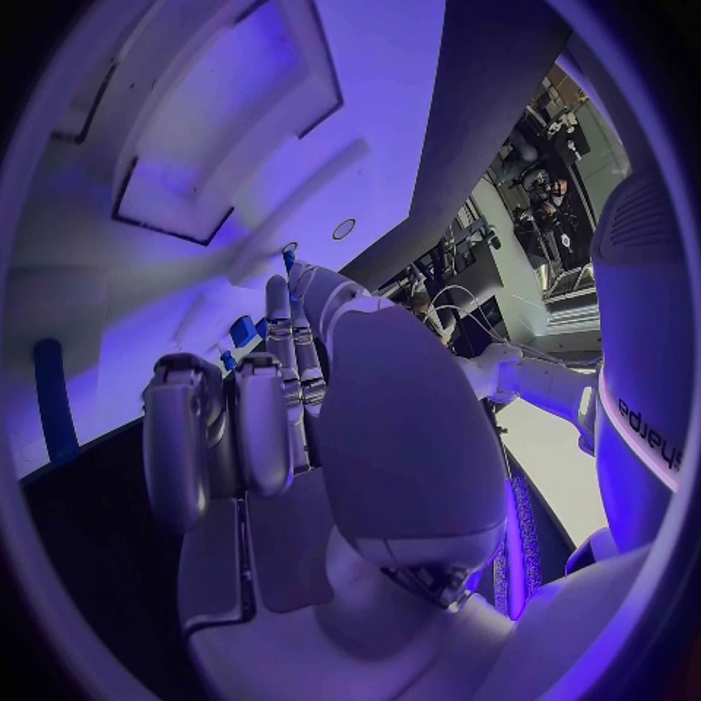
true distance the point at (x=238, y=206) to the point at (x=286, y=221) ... 0.031 m
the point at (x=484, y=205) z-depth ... 2.043 m
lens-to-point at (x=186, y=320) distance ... 0.118 m
